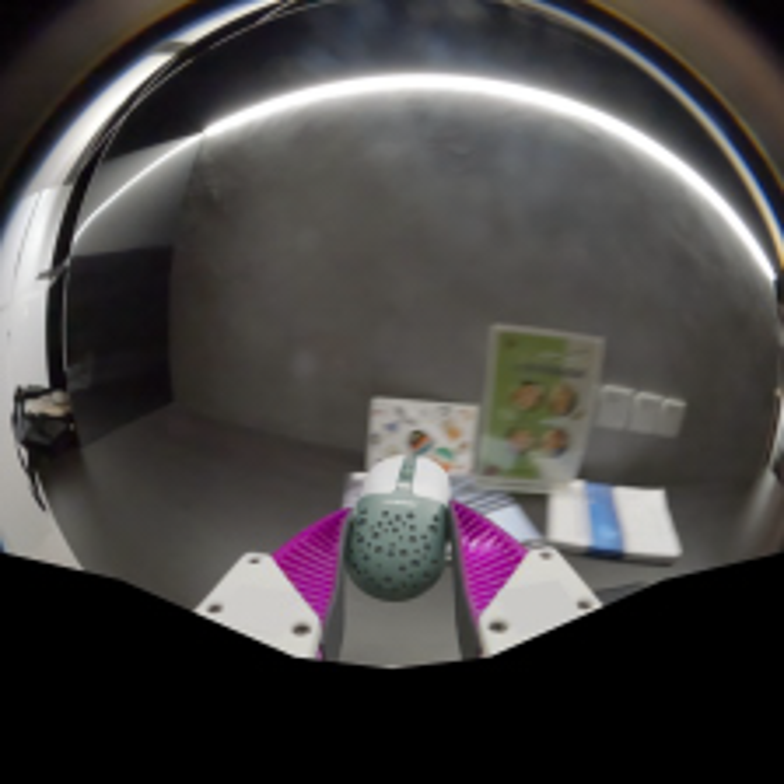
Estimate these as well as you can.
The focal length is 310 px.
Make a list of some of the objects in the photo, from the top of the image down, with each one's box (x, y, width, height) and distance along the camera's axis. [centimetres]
1. green framed sign: [476, 326, 130, 168]; 51.0 cm
2. white wall switch: [595, 385, 39, 45]; 54.1 cm
3. white wall switch: [630, 392, 32, 42]; 52.2 cm
4. white patterned box: [368, 399, 112, 77]; 61.3 cm
5. white and blue book: [343, 472, 199, 70]; 49.4 cm
6. white and blue book: [546, 480, 136, 84]; 42.9 cm

